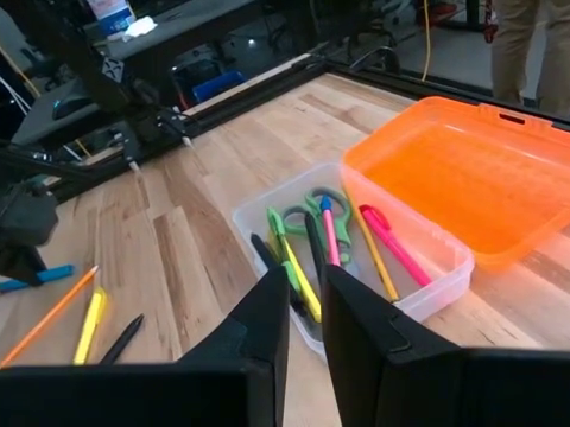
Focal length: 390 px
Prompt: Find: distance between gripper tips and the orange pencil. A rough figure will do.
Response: Around 42 cm, I'd say.

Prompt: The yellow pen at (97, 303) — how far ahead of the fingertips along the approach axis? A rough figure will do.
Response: I'd say 26 cm.

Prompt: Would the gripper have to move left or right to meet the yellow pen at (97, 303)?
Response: I'd say left.

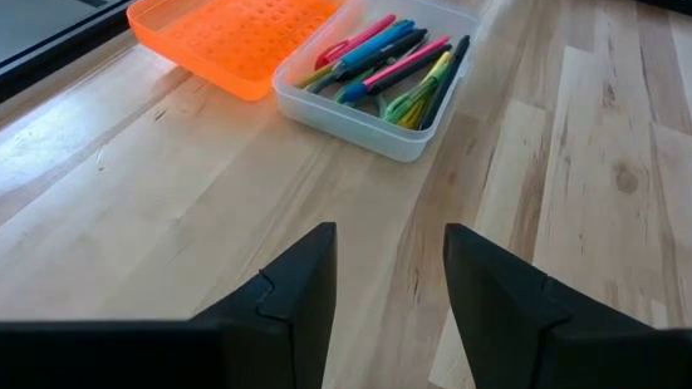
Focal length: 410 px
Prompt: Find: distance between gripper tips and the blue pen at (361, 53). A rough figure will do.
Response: Around 30 cm, I'd say.

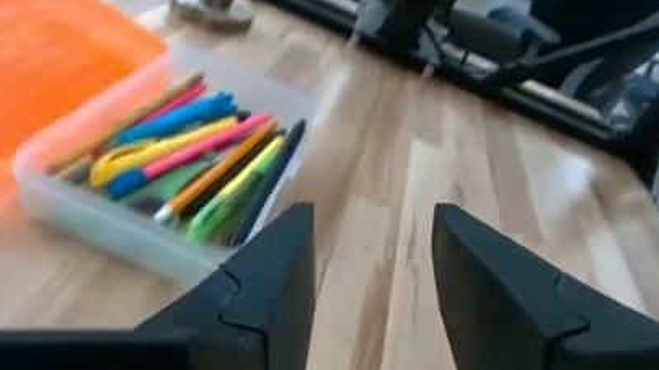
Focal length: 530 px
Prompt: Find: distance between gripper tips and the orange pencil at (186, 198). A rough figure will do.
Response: Around 23 cm, I'd say.

